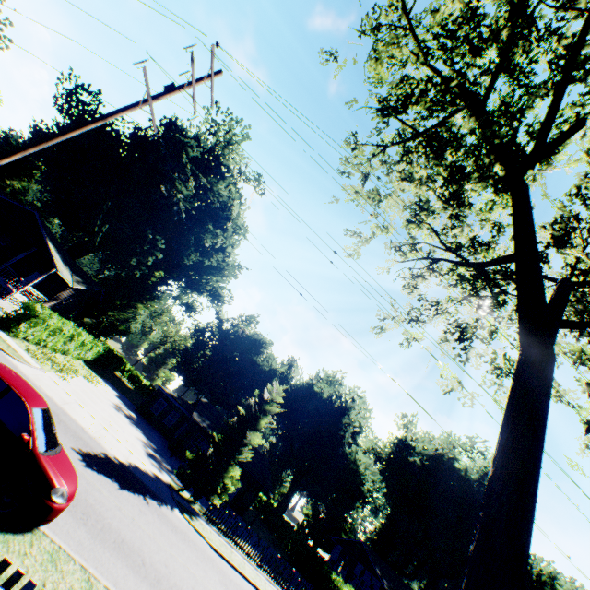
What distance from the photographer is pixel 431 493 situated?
56938mm

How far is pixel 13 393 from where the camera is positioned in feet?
21.5

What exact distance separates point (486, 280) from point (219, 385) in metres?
54.6

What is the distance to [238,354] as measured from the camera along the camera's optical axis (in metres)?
58.9

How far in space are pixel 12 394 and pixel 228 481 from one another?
15418 millimetres

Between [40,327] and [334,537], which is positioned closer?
[40,327]

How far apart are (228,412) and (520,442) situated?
206 ft

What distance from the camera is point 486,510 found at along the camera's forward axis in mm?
3982

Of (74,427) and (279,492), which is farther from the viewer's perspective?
(279,492)

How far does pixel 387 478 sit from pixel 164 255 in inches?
2382

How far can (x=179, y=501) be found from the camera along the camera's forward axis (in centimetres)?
1634

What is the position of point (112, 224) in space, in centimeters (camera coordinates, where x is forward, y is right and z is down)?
(3434, -2130, -821)

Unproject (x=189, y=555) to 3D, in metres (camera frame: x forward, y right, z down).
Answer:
(11.73, -4.20, 10.35)

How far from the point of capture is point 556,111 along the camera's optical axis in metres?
7.70

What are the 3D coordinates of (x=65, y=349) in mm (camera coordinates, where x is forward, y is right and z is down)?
(25047, -19450, 4657)

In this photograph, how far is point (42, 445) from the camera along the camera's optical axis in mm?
6559

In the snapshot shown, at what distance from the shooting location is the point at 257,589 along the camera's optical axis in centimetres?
1496

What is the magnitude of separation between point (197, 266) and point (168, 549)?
42.1 metres

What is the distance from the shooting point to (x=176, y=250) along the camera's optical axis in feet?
133

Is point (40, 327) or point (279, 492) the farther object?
point (279, 492)

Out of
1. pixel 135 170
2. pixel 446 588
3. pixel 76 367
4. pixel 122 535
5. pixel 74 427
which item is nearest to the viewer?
pixel 122 535

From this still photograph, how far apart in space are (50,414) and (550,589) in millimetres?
70632

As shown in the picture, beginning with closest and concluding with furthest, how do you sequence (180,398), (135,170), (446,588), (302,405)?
(135,170) < (180,398) < (302,405) < (446,588)
